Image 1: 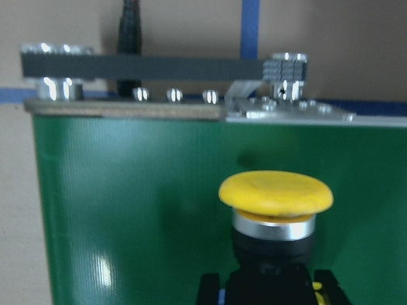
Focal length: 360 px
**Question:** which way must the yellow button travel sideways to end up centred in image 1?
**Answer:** left

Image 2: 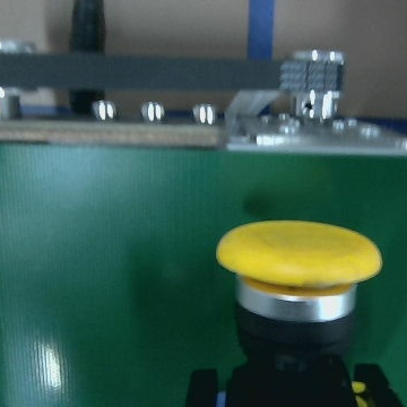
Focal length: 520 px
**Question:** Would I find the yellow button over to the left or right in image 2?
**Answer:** right

